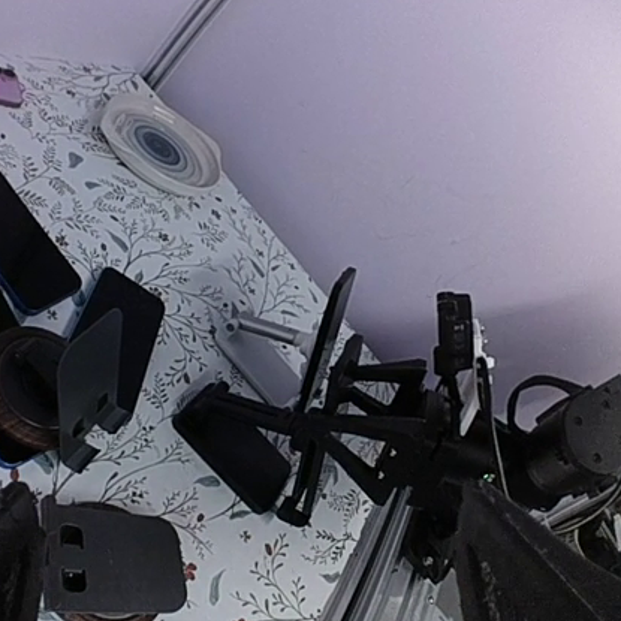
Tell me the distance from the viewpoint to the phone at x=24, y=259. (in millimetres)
396 mm
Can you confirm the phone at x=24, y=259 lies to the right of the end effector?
no
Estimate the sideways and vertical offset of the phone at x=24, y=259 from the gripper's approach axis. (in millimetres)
187 mm left and 83 mm down
